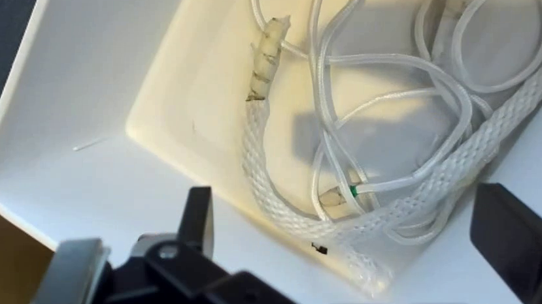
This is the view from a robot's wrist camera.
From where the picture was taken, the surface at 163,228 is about 339 millimeters away.
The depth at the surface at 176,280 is 103 millimeters.
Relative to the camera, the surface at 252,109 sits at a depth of 381 millimeters.
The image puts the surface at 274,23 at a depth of 365 millimeters.
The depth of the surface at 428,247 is 378 millimeters.
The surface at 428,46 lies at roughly 350 millimeters from the camera.
